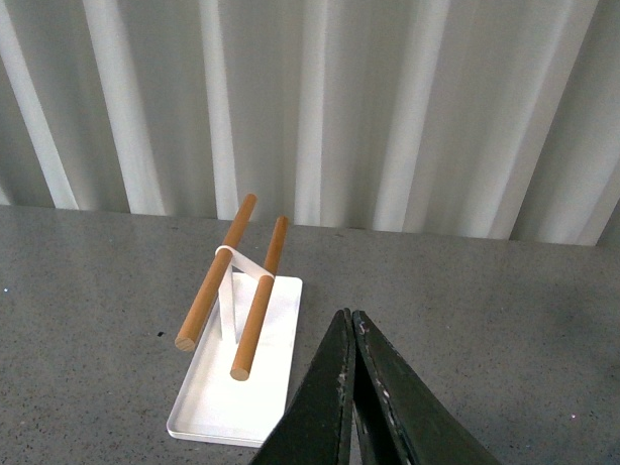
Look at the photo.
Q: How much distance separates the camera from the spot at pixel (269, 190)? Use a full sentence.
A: The estimated depth of the spot at pixel (269, 190) from the camera is 0.710 m.
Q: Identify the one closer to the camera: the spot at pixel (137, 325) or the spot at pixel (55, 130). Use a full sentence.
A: When the spot at pixel (137, 325) and the spot at pixel (55, 130) are compared by distance to the camera, the closer is the spot at pixel (137, 325).
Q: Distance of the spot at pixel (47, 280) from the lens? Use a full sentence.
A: From where the picture was taken, the spot at pixel (47, 280) is about 0.551 m away.
